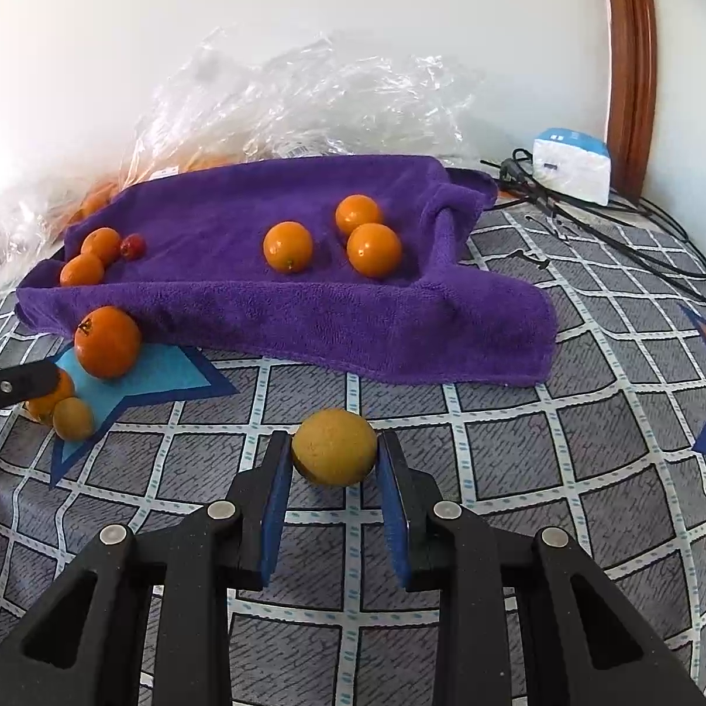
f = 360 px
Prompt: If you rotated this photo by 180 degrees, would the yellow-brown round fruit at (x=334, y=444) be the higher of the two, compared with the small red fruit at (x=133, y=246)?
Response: Yes.

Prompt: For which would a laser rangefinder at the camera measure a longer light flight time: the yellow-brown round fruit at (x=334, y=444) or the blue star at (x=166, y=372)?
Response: The blue star.

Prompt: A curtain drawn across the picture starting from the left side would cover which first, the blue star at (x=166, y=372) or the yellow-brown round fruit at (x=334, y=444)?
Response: The blue star.

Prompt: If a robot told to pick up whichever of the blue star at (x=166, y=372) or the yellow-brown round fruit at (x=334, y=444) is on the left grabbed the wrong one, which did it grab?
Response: The yellow-brown round fruit.

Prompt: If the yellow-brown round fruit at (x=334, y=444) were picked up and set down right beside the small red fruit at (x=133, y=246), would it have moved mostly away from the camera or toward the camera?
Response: Away from the camera.

